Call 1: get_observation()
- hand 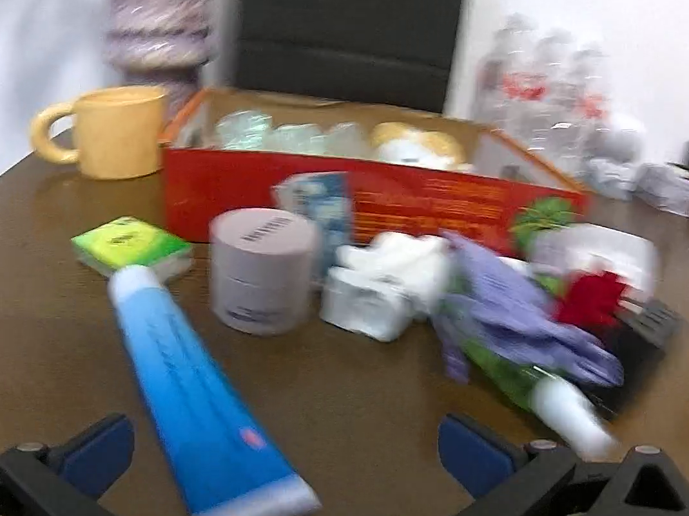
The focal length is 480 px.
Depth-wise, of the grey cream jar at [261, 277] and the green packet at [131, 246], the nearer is the grey cream jar.
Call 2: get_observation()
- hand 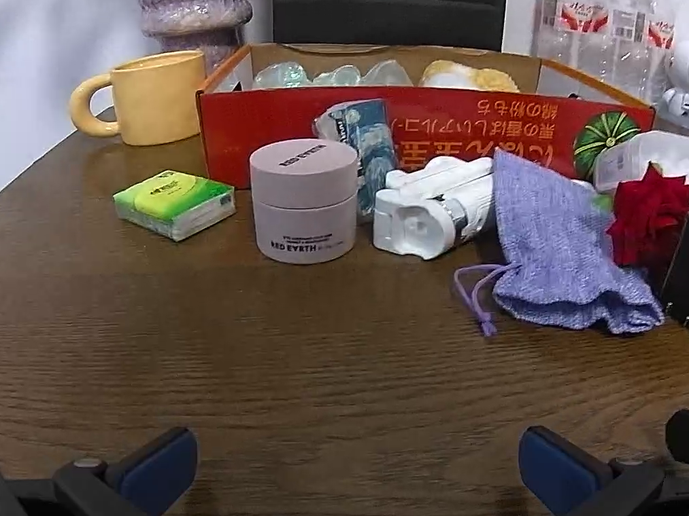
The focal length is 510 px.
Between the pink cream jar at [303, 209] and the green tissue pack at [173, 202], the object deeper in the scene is the green tissue pack.
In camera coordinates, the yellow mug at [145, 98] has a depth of 15 inches.
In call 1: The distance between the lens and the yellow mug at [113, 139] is 16 inches.
